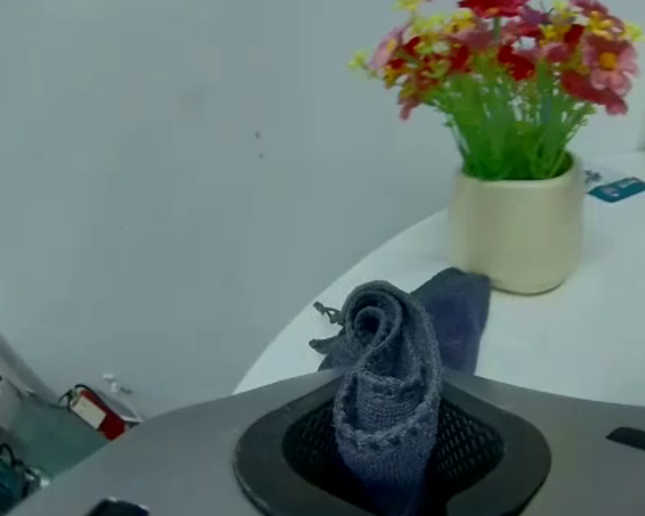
**Question:** Point (508, 362) and point (188, 53): which of them is farther from the lens?
**Answer:** It would be point (188, 53).

**Question:** Is point (427, 193) less than 71 centimeters away from where the picture was taken? Return a boolean.
**Answer:** True

**Question:** If you measured from the camera, would point (582, 341) or point (206, 225) be closer?
**Answer:** That's point (582, 341).

**Question:** Give me the range from the camera to point (590, 379).
**Answer:** Around 6.8 centimeters.

**Question:** What distance separates point (297, 365) from the camera?
**Answer:** Its depth is about 16.3 centimeters.

